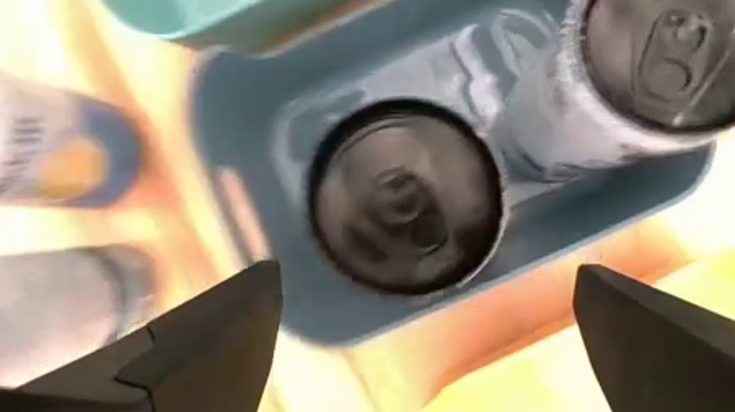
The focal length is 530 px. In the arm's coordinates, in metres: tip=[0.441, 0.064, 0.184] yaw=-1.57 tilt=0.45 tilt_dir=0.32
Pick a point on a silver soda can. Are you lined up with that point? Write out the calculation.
Silver soda can: pixel (665, 67)
Going straight down, the gripper lands at: (436, 266)
Error right in the picture ≈ 0.058 m
Error up in the picture ≈ 0.052 m
Picture right, in the arm's axes = (cos(yaw), sin(yaw)) = (cos(-1.57), sin(-1.57)) = (0.001, -1.000)
Picture up, in the arm's axes = (-sin(yaw), cos(yaw)) = (1.000, 0.001)
Move = error right * picture right + error up * picture up = 0.058 * (0.001, -1.000) + 0.052 * (1.000, 0.001) = (0.052, -0.058) m
New position = tip + move = (0.441, 0.064) + (0.052, -0.058) = (0.493, 0.006) m
Length of the move = sqrt(0.052^2 + (-0.058)^2) = 0.078 m
Lined up (within 0.02 m)? 0.078 >= 0.02, so no
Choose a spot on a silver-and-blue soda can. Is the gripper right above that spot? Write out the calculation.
Silver-and-blue soda can: pixel (4, 140)
Going straight down, the gripper lands at: (436, 266)
Error right in the picture ≈ -0.174 m
Error up in the picture ≈ 0.044 m
Picture right, in the arm's axes = (cos(yaw), sin(yaw)) = (cos(-1.57), sin(-1.57)) = (0.001, -1.000)
Picture up, in the arm's axes = (-sin(yaw), cos(yaw)) = (1.000, 0.001)
Move = error right * picture right + error up * picture up = -0.174 * (0.001, -1.000) + 0.044 * (1.000, 0.001) = (0.044, 0.174) m
New position = tip + move = (0.441, 0.064) + (0.044, 0.174) = (0.485, 0.238) m
Length of the move = sqrt(0.044^2 + 0.174^2) = 0.179 m
Lined up (within 0.02 m)? 0.179 >= 0.02, so no
